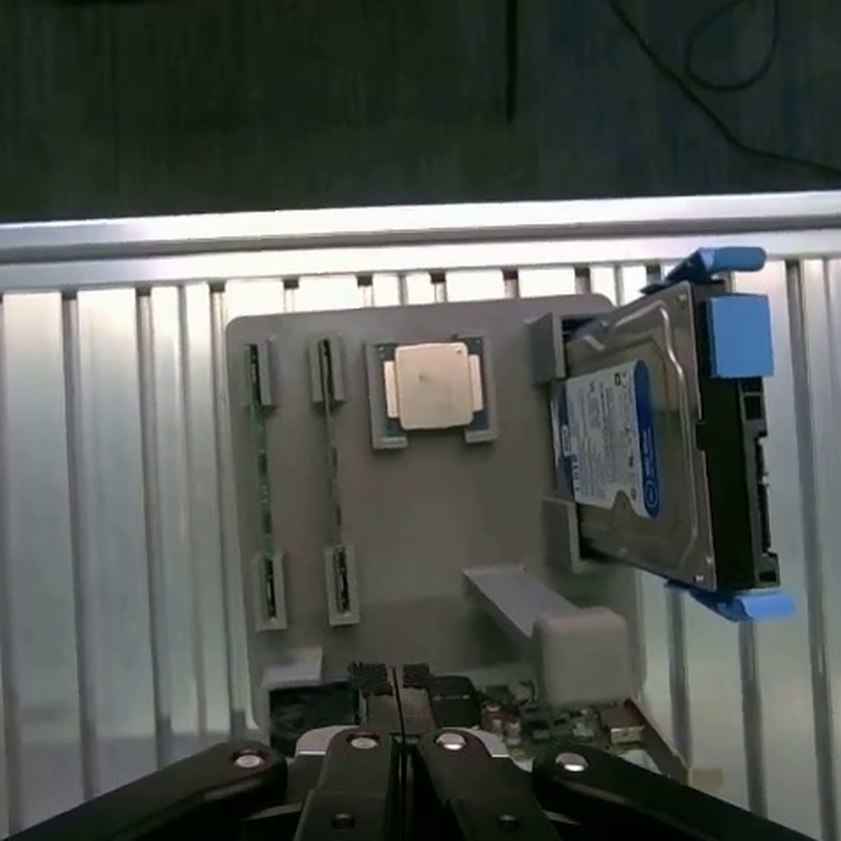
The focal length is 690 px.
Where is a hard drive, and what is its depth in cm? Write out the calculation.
Pixel: (657, 403)
Opposite edges: (659, 290), (667, 577)
Apparent size = sqrt((667 - 659)^2 + (577 - 290)^2) = 287 px
Actual size: about 10.2 cm
Depth = focal length * actual size / apparent size = 690 * 10.2 / 287 = 24.5 cm
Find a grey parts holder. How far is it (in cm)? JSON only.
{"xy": [438, 507], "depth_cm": 36.3}
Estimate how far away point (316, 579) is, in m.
0.359
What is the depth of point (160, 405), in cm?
37.0
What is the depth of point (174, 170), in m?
1.205
